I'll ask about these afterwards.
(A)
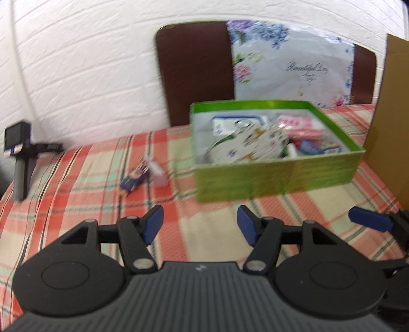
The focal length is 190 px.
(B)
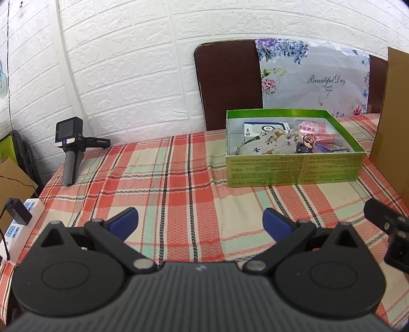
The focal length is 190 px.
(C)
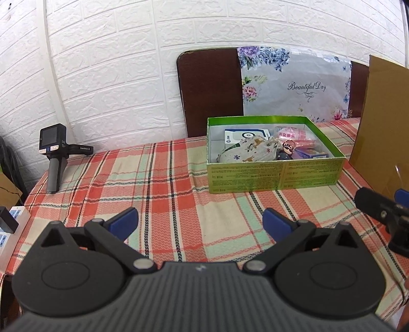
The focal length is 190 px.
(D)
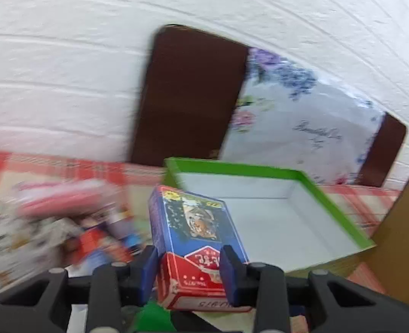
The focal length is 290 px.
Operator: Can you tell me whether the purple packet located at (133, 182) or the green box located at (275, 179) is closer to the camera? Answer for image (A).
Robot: The green box.
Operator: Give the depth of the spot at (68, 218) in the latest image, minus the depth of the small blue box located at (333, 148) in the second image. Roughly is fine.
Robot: -0.05 m.
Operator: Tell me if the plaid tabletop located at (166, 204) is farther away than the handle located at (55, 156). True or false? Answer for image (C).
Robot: False.
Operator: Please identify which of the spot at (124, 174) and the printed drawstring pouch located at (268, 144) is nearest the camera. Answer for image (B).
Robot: The printed drawstring pouch located at (268, 144).
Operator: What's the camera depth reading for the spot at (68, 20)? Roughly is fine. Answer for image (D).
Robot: 0.35 m.
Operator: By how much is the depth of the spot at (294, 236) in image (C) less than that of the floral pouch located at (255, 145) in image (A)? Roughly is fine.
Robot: 0.18 m.
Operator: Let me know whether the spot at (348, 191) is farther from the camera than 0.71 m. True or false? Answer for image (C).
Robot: False.
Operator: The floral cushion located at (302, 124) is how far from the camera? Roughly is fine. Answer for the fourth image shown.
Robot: 0.58 m.
